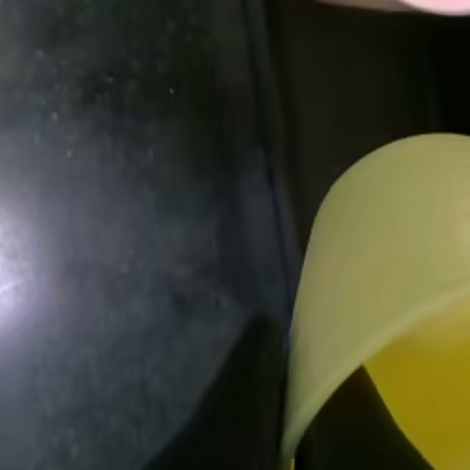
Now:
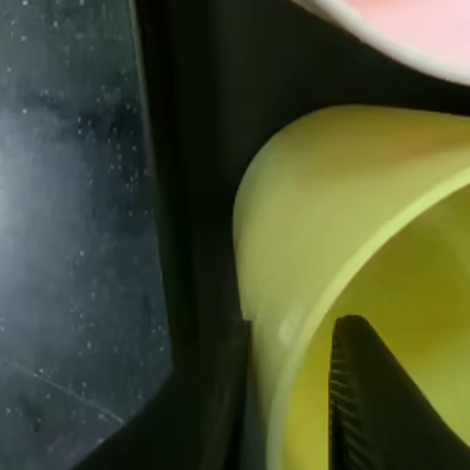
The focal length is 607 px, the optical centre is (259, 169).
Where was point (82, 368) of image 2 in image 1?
[203, 275]
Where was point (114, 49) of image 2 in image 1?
[216, 60]
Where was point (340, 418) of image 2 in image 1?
on the gripper
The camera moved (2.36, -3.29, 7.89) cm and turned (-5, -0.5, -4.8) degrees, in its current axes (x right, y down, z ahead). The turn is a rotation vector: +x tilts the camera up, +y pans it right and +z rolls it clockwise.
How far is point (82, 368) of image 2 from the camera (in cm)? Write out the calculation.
Same point in image 1: (203, 275)
Lens distortion: small
Corrected for the turn = (203, 275) rotated by (5, 0.5, 4.8) degrees = (203, 216)
Shift in y = 216 - 368 = -152 px
Pixels from centre = 216 - 169 = 47 px
Depth = (focal length * move down - pixels from centre * move ahead) / shift = (607 * (-3.29) - 47 * 7.89) / (-152) = (-1997.03 - 370.83) / (-152) = -2367.86 / (-152) = 15.6 cm
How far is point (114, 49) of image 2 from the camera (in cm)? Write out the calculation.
Same point in image 1: (216, 60)
Lens distortion: small
Corrected for the turn = (216, 60) rotated by (5, 0.5, 4.8) degrees = (232, 1)
Shift in x = 232 - 114 = 118 px
Pixels from centre = 232 - 259 = -27 px
Depth = (focal length * move right - pixels from centre * move ahead) / shift = (607 * 2.36 - (-27) * 7.89) / 118 = (1432.52 - (-213.03)) / 118 = 1645.55 / 118 = 13.9 cm
